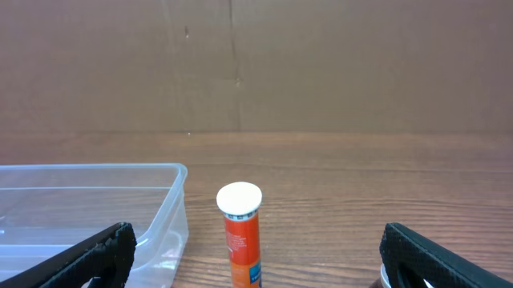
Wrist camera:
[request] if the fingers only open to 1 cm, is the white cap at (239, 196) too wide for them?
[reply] yes
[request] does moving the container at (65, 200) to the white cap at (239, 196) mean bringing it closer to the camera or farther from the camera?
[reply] closer
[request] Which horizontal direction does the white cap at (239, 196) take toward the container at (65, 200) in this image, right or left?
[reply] left
